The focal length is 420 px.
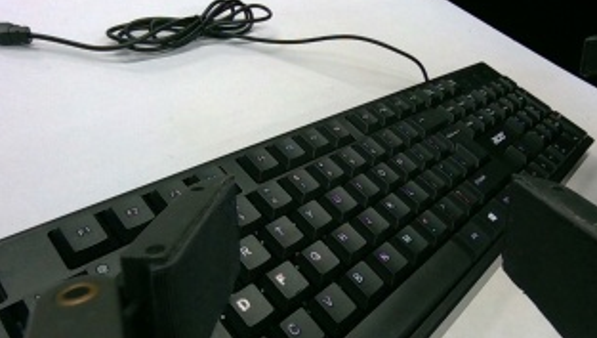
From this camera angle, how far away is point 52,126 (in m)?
0.23

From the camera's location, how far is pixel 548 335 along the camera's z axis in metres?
0.20

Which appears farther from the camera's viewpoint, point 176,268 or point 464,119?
point 464,119

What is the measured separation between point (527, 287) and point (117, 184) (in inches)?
7.35

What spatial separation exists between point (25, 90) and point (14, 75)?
16 millimetres

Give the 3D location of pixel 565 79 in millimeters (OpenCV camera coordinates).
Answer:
(328, -111, 477)

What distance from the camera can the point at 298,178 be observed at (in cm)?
21.0

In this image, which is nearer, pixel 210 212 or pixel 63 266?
pixel 210 212

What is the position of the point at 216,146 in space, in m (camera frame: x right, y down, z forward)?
(-0.047, -0.013, 0.247)

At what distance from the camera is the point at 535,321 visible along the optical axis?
0.675 ft

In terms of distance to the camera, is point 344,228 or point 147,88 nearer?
point 344,228

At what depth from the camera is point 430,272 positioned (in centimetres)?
19.0

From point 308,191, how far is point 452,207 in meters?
0.08

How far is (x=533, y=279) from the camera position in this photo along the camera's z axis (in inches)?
3.45

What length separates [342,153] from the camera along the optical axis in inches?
9.15

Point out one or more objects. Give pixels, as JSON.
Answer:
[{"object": "cable coil", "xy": [193, 23]}]

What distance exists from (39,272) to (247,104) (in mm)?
165

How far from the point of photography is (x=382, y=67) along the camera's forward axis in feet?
1.22
